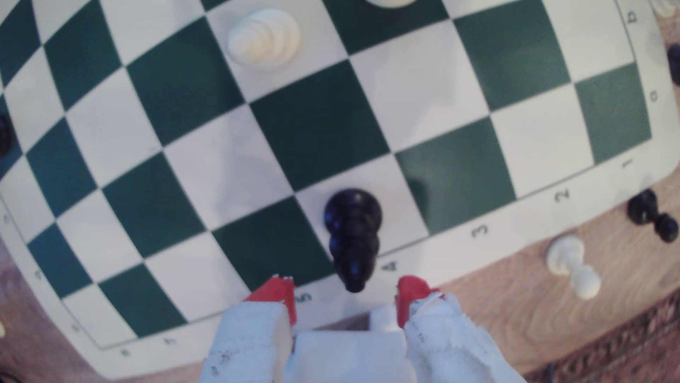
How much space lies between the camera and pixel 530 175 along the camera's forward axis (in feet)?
0.50

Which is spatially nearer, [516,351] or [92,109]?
[92,109]

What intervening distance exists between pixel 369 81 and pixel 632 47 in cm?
10.8

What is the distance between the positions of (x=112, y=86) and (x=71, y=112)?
0.99 inches

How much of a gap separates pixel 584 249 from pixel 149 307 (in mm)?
197

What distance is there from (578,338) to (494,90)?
141 millimetres

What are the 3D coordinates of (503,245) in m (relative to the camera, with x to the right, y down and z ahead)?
(0.057, 0.018, 0.163)

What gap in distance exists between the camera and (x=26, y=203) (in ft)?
0.50

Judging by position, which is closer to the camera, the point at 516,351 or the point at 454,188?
the point at 454,188

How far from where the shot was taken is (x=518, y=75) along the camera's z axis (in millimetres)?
136

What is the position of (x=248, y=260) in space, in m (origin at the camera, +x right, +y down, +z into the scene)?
(-0.042, 0.023, 0.164)

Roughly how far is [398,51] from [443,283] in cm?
9.1

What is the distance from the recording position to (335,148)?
0.15 m

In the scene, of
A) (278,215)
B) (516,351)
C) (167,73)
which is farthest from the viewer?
(516,351)

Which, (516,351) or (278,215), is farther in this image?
(516,351)

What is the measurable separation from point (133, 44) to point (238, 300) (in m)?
0.11

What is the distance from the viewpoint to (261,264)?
16.4 cm

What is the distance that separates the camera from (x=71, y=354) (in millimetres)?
192

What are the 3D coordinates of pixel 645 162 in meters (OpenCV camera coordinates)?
(0.125, -0.017, 0.149)

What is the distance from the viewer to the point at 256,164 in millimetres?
148

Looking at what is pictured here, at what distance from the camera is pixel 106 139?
0.14m

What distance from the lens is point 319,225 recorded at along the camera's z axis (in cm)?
15.8

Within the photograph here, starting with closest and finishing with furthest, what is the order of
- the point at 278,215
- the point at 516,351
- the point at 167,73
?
the point at 167,73, the point at 278,215, the point at 516,351
